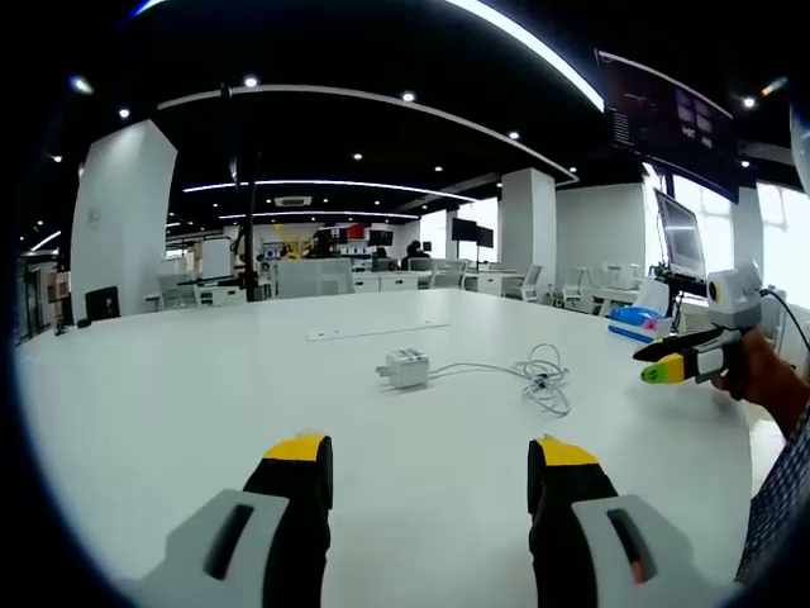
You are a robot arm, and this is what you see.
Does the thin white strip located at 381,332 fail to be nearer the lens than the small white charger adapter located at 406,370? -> yes
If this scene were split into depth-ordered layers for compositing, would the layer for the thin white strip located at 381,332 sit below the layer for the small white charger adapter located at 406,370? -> yes
